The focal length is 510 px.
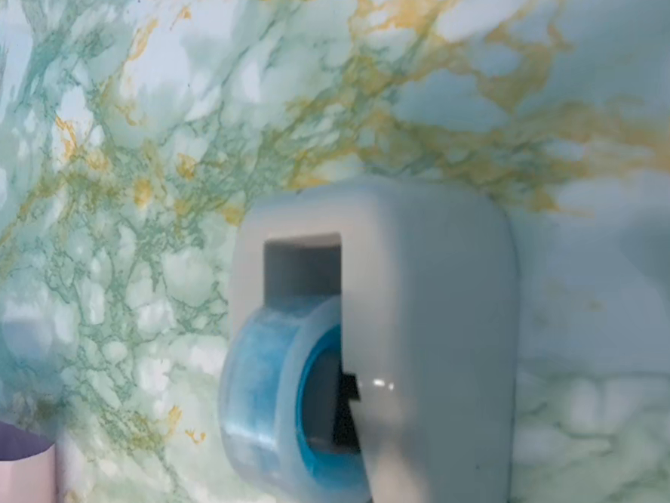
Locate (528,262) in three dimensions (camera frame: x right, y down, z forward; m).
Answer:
(0.046, 0.003, 0.132)

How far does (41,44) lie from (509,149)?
0.29 m

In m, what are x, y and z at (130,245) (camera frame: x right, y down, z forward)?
(-0.097, -0.003, 0.231)

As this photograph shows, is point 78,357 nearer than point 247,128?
No

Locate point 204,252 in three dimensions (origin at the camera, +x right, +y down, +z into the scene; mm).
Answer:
(-53, 1, 200)

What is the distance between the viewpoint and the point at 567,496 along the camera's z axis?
0.12 m

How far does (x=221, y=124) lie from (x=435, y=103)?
0.287ft

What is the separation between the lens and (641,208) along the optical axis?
0.12m

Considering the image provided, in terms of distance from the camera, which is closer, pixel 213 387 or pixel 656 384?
pixel 656 384

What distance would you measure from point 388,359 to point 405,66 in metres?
0.09

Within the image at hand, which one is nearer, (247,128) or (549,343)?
(549,343)

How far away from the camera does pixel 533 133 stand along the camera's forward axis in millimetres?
134

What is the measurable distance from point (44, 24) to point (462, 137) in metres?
0.28

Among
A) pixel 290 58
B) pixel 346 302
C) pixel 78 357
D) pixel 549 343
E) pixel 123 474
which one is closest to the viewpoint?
pixel 346 302

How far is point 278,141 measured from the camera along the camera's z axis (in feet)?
0.59

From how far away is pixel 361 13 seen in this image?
0.17 m

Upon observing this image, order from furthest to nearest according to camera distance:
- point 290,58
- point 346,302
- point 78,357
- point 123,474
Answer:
point 78,357 > point 123,474 > point 290,58 > point 346,302

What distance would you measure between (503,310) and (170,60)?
17.2 centimetres

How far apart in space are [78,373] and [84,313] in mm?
33

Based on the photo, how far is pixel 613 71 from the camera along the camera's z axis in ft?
0.41

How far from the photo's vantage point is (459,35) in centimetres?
14.7

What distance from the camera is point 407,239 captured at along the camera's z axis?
103 mm

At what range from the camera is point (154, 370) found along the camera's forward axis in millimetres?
215
